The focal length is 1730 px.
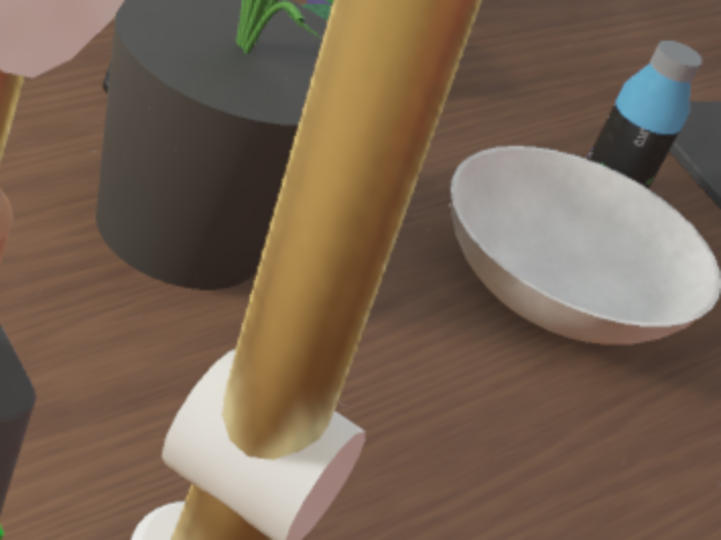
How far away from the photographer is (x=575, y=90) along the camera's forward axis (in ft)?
4.410

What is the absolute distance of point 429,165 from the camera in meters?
1.186

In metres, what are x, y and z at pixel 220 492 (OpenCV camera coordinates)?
(-0.058, 0.093, 0.727)

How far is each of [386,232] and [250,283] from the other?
1.296ft

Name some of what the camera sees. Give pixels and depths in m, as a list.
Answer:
- bowl [579,246]: 1.151 m
- bottle [648,114]: 1.164 m

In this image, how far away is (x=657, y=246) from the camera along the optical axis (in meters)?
1.142

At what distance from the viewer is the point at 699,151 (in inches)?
51.50

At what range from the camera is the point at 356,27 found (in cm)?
55.9

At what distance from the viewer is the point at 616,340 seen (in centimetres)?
103.9

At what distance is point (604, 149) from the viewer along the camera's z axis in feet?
3.913

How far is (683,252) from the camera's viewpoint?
1129 mm

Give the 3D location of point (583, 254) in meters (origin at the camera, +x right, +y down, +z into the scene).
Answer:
(0.144, -0.010, 1.149)
